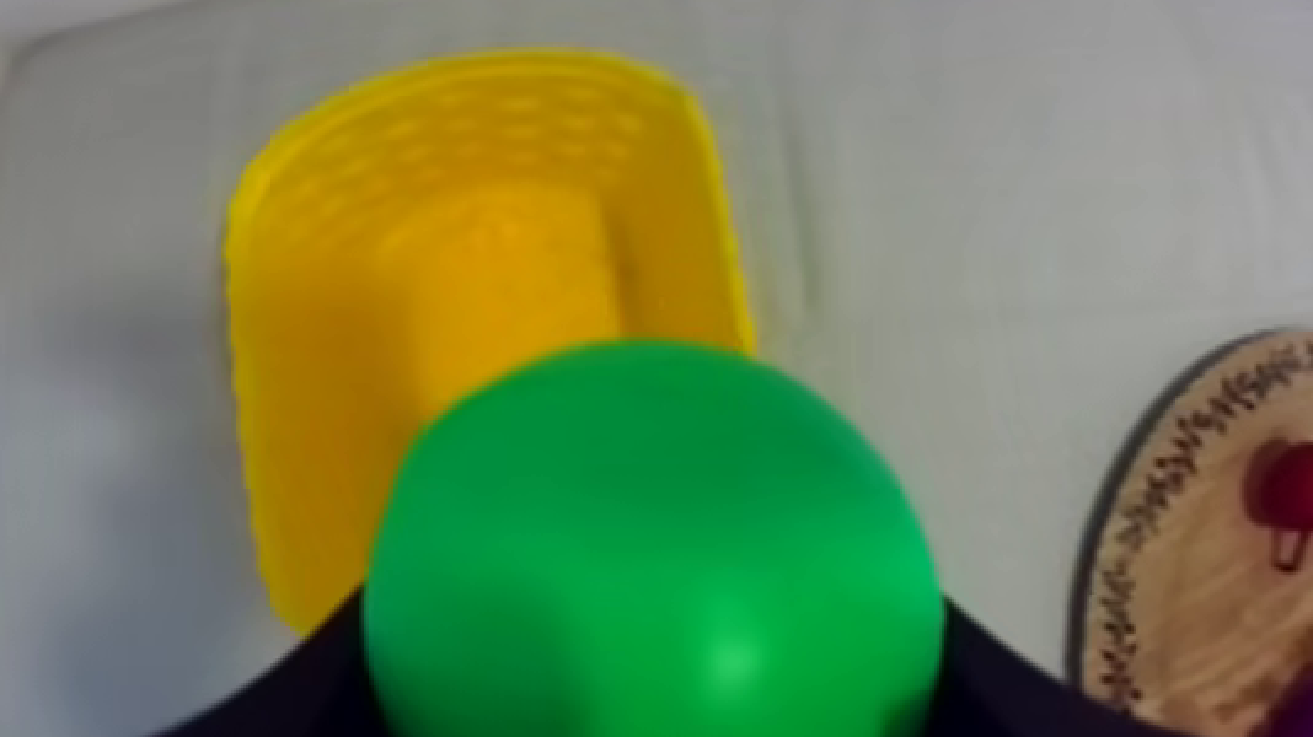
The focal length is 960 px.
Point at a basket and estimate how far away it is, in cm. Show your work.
Position in the image: (328, 431)
Edge pixels: (239, 416), (706, 120)
Size in the image = √((706 - 239)² + (416 - 120)²) = 553 px
Actual size ≈ 20.5 cm
Distance from the camera = focal length × actual size / size in the image = 960 × 20.5 / 553 = 35.6 cm
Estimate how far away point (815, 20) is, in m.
0.473
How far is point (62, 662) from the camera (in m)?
0.435
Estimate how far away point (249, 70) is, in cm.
47.5
